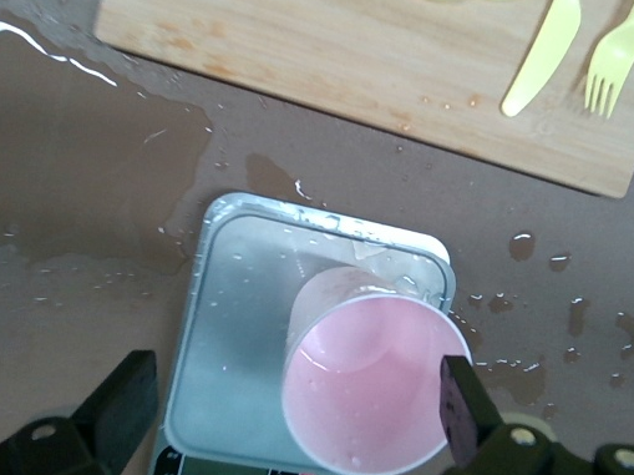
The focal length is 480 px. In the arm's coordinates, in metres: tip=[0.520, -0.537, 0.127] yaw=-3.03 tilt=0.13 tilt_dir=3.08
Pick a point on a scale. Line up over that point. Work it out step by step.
Scale: at (239, 317)
Where the gripper would land: (293, 332)
Offset right in the picture ≈ -0.027 m
Offset up in the picture ≈ -0.012 m (measured parallel to the ground, though from here the point appears above the landing spot)
Picture right, in the arm's axes = (cos(yaw), sin(yaw)) = (cos(-3.03), sin(-3.03)) = (-0.994, -0.111)
Picture up, in the arm's axes = (-sin(yaw), cos(yaw)) = (0.111, -0.994)
Move = offset right × picture right + offset up × picture up = -0.027 × (-0.994, -0.111) + (-0.012) × (0.111, -0.994) = (0.026, 0.015) m
Goal = tip + move = (0.520, -0.537) + (0.026, 0.015) = (0.546, -0.522) m
Distance to move = √(0.026² + 0.015²) = 0.030 m
Already lined up (within 0.02 m)? 0.030 ≥ 0.02, so no
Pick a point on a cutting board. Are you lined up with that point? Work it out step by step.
Cutting board: at (302, 31)
Where the gripper would land: (293, 332)
Offset right in the picture ≈ 0.013 m
Offset up in the picture ≈ 0.143 m
Picture right, in the arm's axes = (cos(yaw), sin(yaw)) = (cos(-3.03), sin(-3.03)) = (-0.994, -0.111)
Picture up, in the arm's axes = (-sin(yaw), cos(yaw)) = (0.111, -0.994)
Move = offset right × picture right + offset up × picture up = 0.013 × (-0.994, -0.111) + 0.143 × (0.111, -0.994) = (0.003, -0.144) m
Goal = tip + move = (0.520, -0.537) + (0.003, -0.144) = (0.523, -0.681) m
Distance to move = √(0.003² + (-0.144)²) = 0.144 m
Lined up (within 0.02 m)? 0.144 ≥ 0.02, so no
